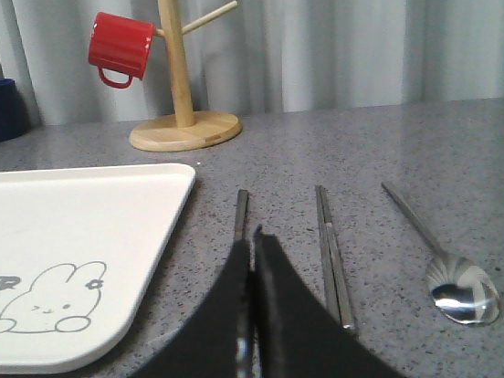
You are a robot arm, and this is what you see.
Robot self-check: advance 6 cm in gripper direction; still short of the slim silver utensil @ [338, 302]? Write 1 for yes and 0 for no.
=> 1
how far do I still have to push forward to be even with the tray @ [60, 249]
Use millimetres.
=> approximately 198 mm
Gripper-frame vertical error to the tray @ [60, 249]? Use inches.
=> down: 4.9 in
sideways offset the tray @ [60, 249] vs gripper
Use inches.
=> left: 5.8 in
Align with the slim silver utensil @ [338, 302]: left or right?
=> right
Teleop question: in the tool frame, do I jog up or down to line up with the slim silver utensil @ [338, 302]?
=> down
